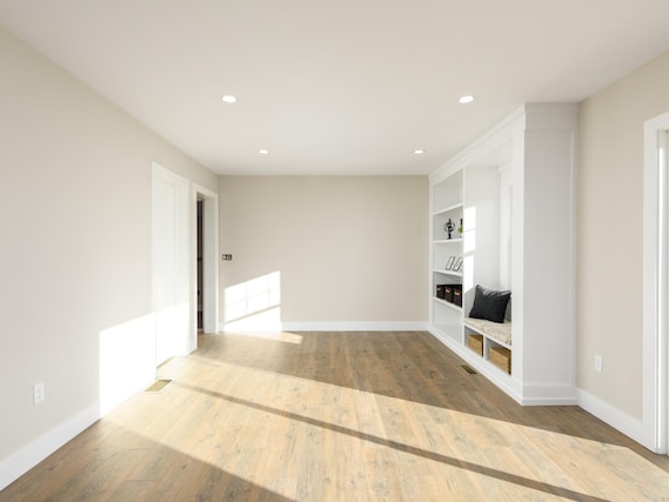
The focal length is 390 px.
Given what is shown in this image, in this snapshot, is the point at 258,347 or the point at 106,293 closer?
the point at 106,293

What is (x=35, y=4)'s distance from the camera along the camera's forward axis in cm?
190

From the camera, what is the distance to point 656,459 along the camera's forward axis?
7.96ft

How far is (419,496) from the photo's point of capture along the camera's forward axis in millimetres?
2042

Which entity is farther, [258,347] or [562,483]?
[258,347]

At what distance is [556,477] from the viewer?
222cm

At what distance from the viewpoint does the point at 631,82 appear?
2.71 meters

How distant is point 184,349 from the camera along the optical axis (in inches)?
190

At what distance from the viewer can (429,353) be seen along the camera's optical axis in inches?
194

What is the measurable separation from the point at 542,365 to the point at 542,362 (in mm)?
20

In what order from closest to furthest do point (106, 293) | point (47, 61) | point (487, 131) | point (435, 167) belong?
point (47, 61), point (106, 293), point (487, 131), point (435, 167)

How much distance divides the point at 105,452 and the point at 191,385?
4.17 ft

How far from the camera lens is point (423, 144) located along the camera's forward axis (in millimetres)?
4459

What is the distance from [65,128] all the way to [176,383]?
2.45 m

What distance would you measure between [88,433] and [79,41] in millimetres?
2561

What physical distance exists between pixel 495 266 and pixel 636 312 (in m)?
2.14

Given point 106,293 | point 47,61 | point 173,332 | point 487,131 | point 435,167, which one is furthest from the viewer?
point 435,167

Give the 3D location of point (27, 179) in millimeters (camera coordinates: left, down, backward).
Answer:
(1772, -414, -2257)

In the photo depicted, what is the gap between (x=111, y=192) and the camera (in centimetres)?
316

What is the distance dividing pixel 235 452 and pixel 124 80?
2645 mm

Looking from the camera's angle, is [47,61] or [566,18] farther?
[47,61]

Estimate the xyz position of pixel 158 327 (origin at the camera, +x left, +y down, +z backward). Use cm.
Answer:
(199, 86, -442)

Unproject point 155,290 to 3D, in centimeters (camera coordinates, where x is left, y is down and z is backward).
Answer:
(197, 44, -432)
